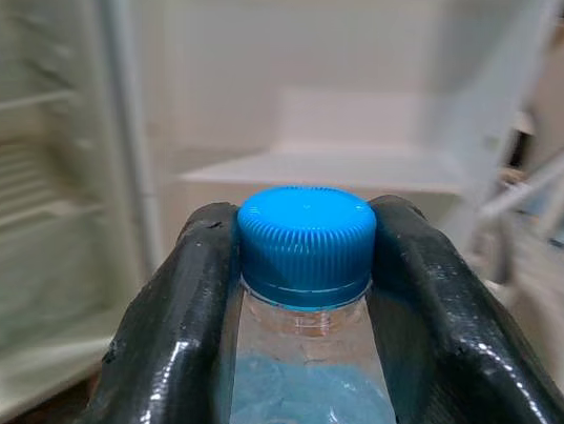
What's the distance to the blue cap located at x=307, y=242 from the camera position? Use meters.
0.078m.
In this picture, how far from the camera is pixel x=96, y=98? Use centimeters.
That's 50.3cm.
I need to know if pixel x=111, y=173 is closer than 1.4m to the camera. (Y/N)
Y
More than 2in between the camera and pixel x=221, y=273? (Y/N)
Y
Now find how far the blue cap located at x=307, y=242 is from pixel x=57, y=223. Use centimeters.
Around 64.8cm, point to point.
